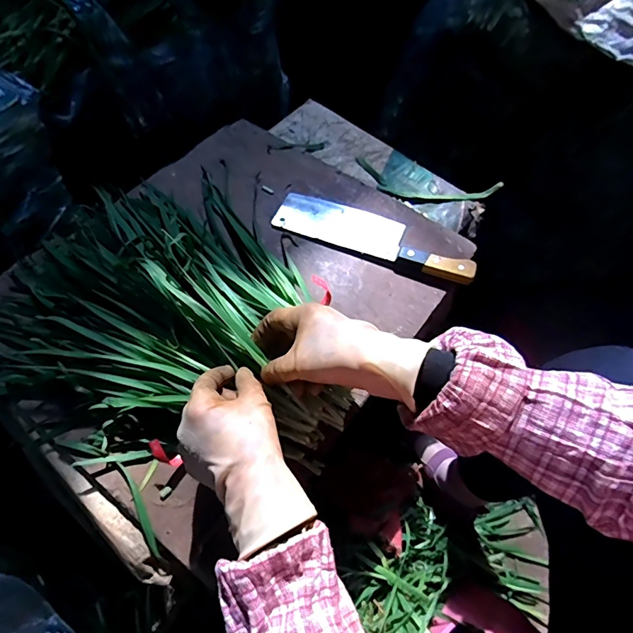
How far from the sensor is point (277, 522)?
0.297m

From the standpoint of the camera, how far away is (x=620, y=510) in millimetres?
305

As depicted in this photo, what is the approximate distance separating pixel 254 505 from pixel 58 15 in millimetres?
745

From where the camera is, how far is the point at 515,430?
319mm

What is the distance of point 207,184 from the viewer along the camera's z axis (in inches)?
24.15

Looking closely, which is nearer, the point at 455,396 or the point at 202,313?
the point at 455,396

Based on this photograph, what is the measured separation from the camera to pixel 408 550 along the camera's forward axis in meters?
0.647

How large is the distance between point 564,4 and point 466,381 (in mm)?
592

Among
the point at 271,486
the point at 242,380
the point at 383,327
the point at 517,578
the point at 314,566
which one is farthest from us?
the point at 517,578

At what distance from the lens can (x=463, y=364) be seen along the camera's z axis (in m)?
0.325

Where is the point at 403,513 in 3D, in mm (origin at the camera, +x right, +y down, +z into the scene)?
(142, 328, 684)

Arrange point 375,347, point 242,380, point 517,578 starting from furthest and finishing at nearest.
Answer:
1. point 517,578
2. point 242,380
3. point 375,347

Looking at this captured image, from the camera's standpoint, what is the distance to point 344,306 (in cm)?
53.6

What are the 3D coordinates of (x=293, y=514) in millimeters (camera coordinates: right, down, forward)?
(-18, 149, 302)

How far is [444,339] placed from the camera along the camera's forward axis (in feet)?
1.262

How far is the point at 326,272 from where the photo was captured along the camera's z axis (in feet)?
1.829

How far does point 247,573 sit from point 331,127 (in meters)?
0.643

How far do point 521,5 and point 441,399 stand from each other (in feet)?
2.236

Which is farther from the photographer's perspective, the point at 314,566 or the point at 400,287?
the point at 400,287

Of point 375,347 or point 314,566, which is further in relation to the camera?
point 375,347

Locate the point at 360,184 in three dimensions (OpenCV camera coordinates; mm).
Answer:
(61, -189, 639)

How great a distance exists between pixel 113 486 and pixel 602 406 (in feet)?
1.451

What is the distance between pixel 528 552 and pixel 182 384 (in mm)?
686
